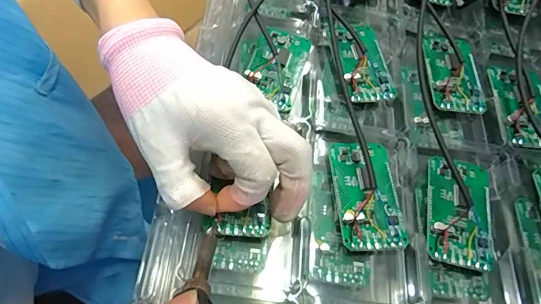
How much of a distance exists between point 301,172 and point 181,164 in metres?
0.064

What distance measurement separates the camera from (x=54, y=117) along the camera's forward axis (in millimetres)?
270

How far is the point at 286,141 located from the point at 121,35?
10.6 cm

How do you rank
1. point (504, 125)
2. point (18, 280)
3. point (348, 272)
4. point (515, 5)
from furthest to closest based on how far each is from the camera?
point (515, 5) > point (504, 125) > point (18, 280) > point (348, 272)

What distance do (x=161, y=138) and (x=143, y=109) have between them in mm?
18

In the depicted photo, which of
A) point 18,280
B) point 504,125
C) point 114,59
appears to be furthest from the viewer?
point 504,125

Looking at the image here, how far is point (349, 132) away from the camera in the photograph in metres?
0.297

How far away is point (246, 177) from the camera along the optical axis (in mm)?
212

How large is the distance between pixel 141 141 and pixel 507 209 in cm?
24.4

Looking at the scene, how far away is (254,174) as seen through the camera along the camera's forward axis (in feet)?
0.686

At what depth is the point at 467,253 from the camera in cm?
24.4

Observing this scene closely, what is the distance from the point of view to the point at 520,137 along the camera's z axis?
29.2 centimetres

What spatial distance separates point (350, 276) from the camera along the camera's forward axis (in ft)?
0.796

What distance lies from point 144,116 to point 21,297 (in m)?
0.170

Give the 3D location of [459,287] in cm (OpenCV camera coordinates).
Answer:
(11.7, 8.4, 24.8)

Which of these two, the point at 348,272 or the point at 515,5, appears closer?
the point at 348,272

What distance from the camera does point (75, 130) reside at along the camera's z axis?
0.288 metres

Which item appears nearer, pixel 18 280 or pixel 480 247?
pixel 480 247

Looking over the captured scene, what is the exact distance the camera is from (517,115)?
0.298m

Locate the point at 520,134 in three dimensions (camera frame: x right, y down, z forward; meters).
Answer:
(0.182, -0.013, 0.294)

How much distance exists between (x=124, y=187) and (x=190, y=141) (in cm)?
14.5

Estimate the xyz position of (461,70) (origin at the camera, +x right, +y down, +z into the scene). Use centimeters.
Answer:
(15.0, -6.4, 31.8)

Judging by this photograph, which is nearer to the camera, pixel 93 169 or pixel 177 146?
pixel 177 146
